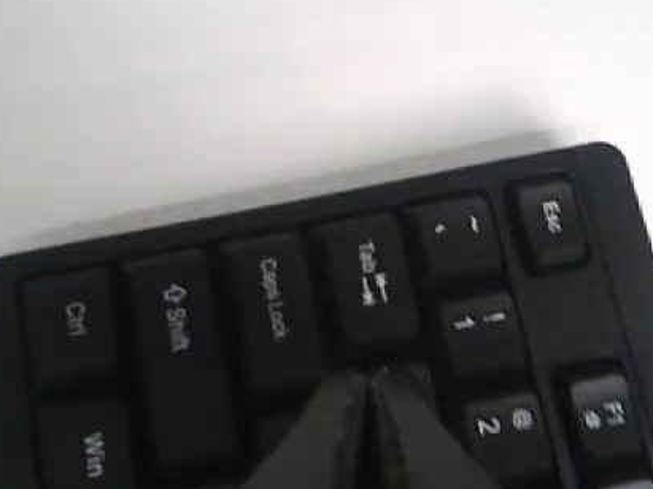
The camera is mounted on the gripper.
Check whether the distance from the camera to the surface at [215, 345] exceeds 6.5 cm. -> Yes
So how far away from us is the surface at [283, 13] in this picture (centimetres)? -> 18.5 cm
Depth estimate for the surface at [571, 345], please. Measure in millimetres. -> 151 mm
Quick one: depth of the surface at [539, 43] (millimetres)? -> 184 mm
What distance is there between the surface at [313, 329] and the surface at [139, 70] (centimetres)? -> 7.6 cm
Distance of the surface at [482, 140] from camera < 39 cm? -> Yes
